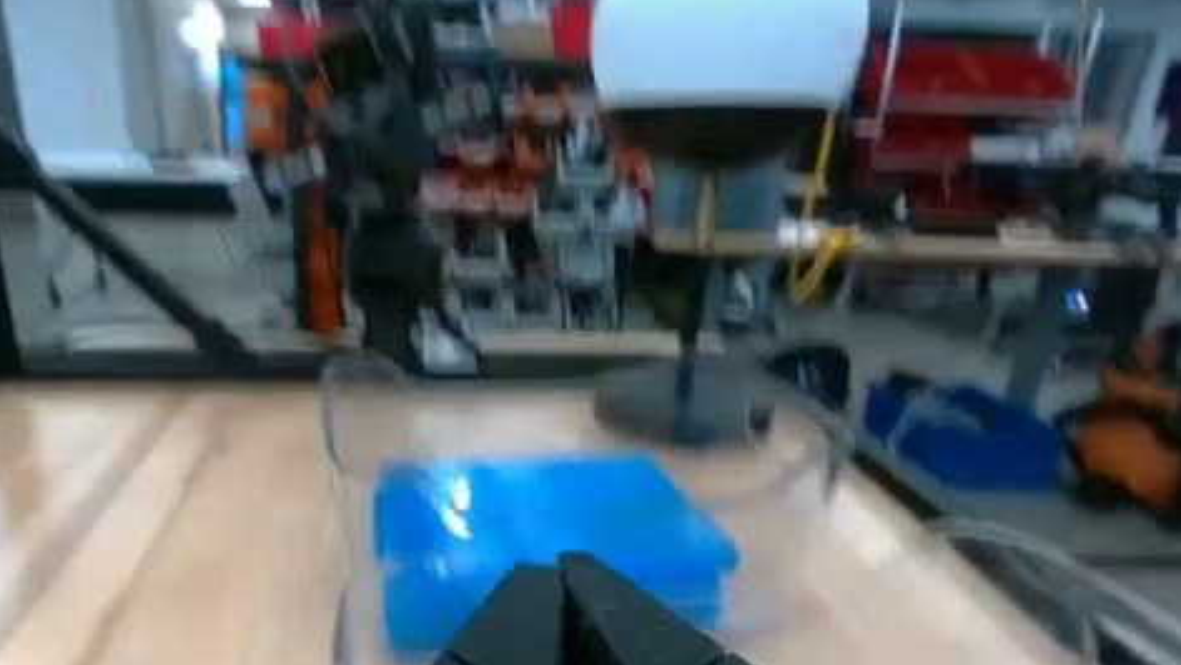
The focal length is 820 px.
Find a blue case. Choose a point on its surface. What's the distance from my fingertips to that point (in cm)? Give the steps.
Where the fingertips would meet: at (561, 583), depth ≈ 10.9 cm
Blue case: at (477, 515), depth ≈ 44.3 cm
Forward = object depth - fingertip depth = 44.3 - 10.9 = 33.4 cm
Right of the fingertips ≈ -1.3 cm
Down from the fingertips ≈ 2.0 cm
Distance = √(forward² + right² + down²) = √(33.4² + (-1.3)² + 2.0²) = 33.5 cm
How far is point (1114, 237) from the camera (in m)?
2.57
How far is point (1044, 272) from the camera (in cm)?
271.6
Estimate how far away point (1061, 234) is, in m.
2.56
